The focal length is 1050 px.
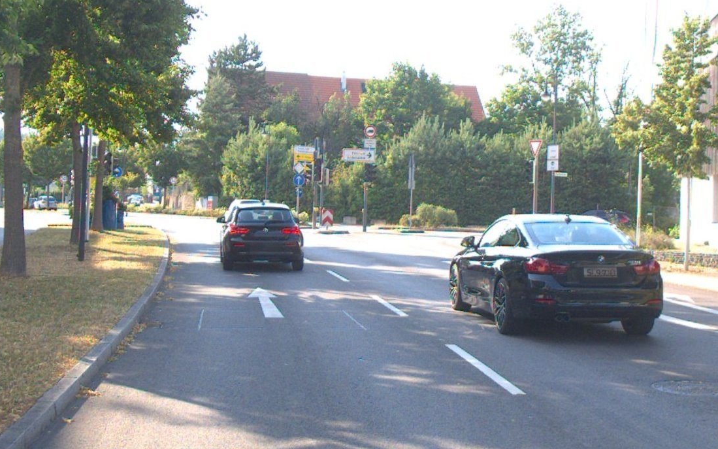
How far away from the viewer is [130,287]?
54.2ft

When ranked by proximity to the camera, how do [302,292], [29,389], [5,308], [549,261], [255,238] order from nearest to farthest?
[29,389]
[549,261]
[5,308]
[302,292]
[255,238]

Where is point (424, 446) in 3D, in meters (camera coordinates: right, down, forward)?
(0.42, 1.34, 6.75)

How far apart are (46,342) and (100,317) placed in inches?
85.5

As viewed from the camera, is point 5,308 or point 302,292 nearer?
point 5,308

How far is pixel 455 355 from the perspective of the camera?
35.3 feet

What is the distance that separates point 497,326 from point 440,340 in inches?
64.0

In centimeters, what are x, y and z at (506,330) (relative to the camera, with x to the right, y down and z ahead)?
(179, 122, 1288)

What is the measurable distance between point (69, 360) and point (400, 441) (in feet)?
11.8

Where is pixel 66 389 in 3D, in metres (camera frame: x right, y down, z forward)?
(-2.19, 1.17, 7.85)

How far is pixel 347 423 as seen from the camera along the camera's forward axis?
745 centimetres

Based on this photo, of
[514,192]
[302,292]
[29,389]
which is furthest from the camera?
[514,192]

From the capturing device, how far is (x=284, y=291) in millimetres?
18234

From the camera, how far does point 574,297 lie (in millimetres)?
11516

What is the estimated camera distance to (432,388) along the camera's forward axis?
28.8 ft

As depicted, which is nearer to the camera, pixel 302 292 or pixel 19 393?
pixel 19 393

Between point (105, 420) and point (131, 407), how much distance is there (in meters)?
0.50

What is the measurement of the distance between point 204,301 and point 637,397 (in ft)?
28.5

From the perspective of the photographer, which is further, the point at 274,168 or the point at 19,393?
the point at 274,168

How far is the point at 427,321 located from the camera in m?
13.8

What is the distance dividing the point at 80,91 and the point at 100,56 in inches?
115

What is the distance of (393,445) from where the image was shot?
688cm

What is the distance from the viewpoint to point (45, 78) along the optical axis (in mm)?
20724
